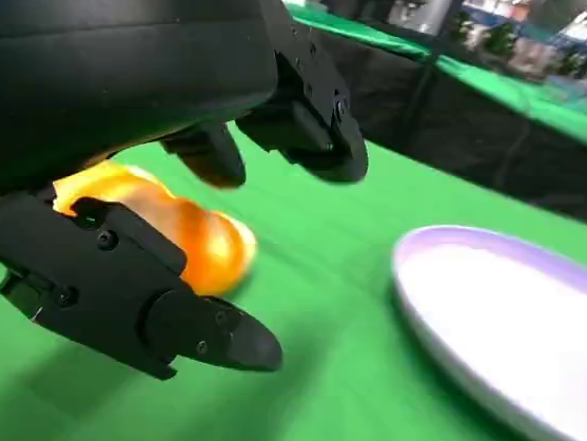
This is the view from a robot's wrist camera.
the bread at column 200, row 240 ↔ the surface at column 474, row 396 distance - 5.4 inches.
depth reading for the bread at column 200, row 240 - 7.2 inches.
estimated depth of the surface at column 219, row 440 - 5.7 inches.
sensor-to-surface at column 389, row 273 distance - 10.6 inches.
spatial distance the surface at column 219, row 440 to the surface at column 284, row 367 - 1.7 inches.
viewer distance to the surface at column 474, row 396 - 7.2 inches.
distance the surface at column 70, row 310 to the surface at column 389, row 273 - 8.7 inches.
